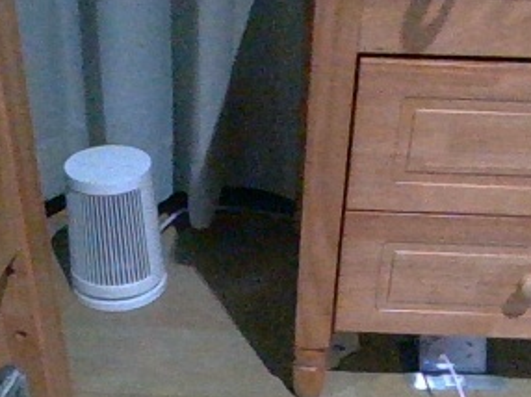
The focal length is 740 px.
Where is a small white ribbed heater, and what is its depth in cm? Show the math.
Pixel: (117, 266)
Endpoints: (105, 147), (123, 309)
Size in the image = sqrt((123 - 105)^2 + (309 - 147)^2) = 163 px
True size: about 21.4 cm
Distance = focal length * true size / size in the image = 740 * 21.4 / 163 = 97.2 cm
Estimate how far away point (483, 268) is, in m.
0.739
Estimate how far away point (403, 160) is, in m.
0.680
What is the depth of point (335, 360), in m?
0.920
